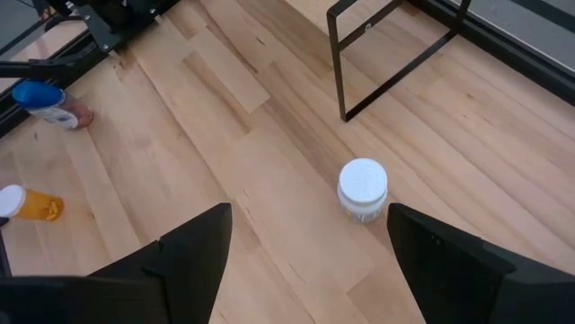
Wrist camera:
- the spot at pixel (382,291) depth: 318mm
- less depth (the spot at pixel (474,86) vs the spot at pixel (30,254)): the spot at pixel (474,86)
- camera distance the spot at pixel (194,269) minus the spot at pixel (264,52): -396mm
